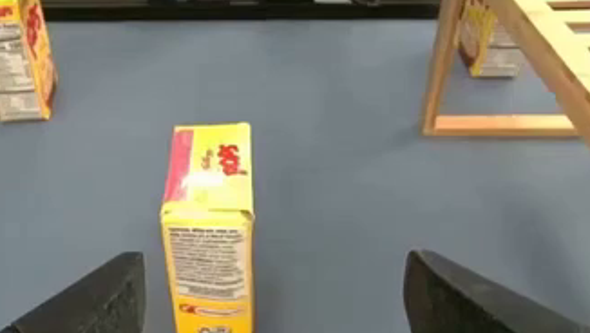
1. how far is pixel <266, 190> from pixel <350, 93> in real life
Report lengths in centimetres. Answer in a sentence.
The 3D distance between pixel <350, 93> and pixel <266, 190> comes to 16.6 cm.
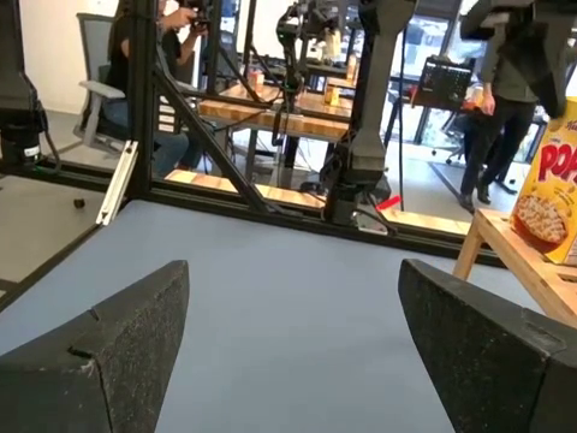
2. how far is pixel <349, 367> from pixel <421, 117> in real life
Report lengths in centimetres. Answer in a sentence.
The 3D distance between pixel <421, 117> and pixel <349, 367> comes to 420.9 cm.
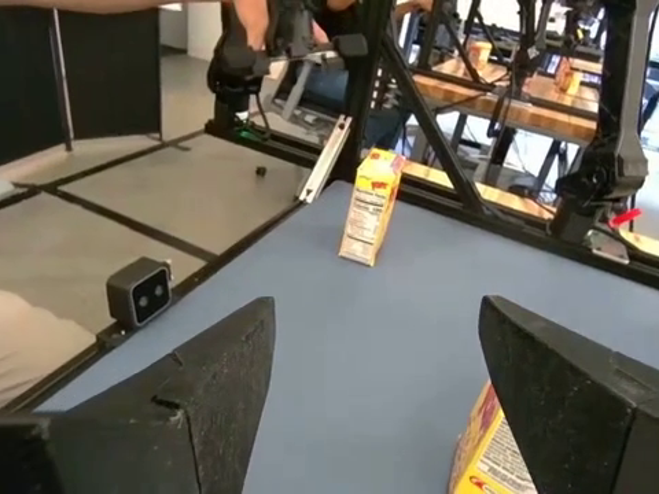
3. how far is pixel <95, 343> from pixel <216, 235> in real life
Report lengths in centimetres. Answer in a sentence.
The 3D distance between pixel <216, 235> and pixel <95, 343> comes to 176.3 cm.
